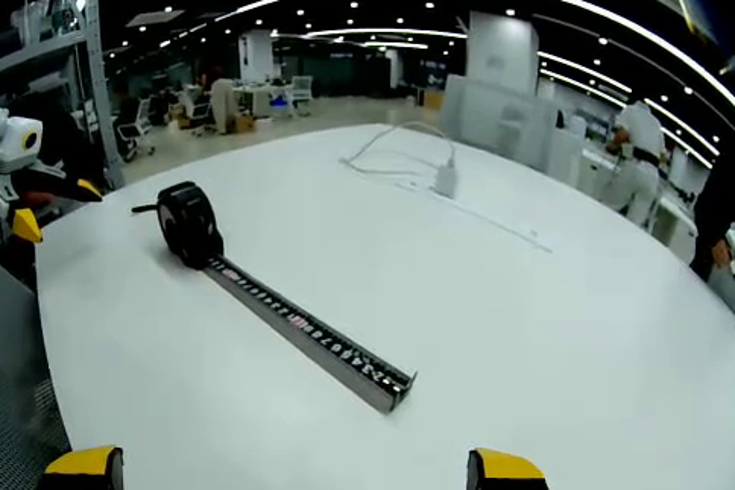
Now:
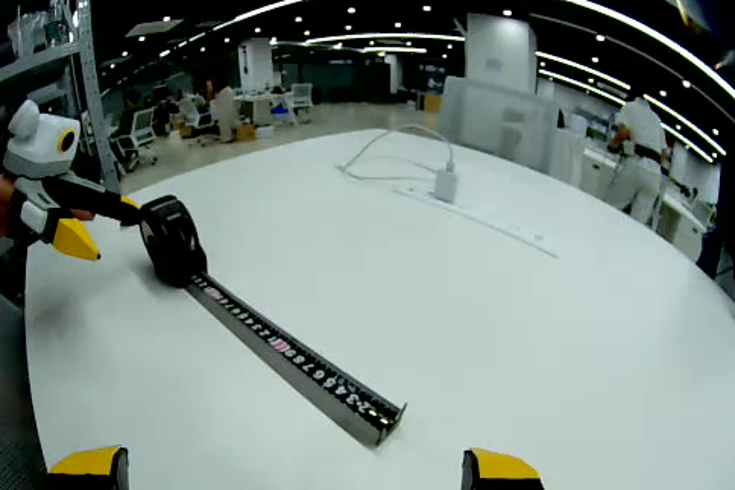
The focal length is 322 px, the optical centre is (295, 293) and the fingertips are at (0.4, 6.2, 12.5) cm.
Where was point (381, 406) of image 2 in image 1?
[394, 375]
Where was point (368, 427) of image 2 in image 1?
[382, 394]
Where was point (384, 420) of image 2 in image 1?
[397, 388]
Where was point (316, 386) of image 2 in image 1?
[334, 357]
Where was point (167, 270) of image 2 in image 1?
[185, 253]
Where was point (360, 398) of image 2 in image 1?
[374, 368]
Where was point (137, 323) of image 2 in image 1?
[154, 303]
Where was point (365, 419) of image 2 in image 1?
[380, 387]
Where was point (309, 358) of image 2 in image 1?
[326, 333]
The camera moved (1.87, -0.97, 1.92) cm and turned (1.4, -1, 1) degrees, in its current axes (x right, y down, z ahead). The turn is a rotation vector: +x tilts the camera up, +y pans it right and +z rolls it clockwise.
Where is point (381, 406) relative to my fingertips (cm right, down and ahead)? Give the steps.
Match in image 1: (394, 375)
Lens distortion: too large to triangulate
Depth by eye ≈ 18.4 cm
Right of the camera ≈ 5.3 cm
Down from the camera ≈ 6.9 cm
From the fingertips = (right, down, depth) - fingertips = (5.3, 6.9, 18.4) - (0.4, 6.2, 12.5) = (4.9, 0.7, 5.9) cm
Would closing now pinch that exact spot? no
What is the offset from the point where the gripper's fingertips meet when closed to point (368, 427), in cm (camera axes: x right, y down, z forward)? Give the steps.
Match in image 1: (382, 394)
Lens distortion: too large to triangulate
Depth by eye ≈ 17.6 cm
Right of the camera ≈ 4.3 cm
Down from the camera ≈ 7.9 cm
From the fingertips = (right, down, depth) - fingertips = (4.3, 7.9, 17.6) - (0.4, 6.2, 12.5) = (3.9, 1.7, 5.1) cm
Would closing now pinch that exact spot? no
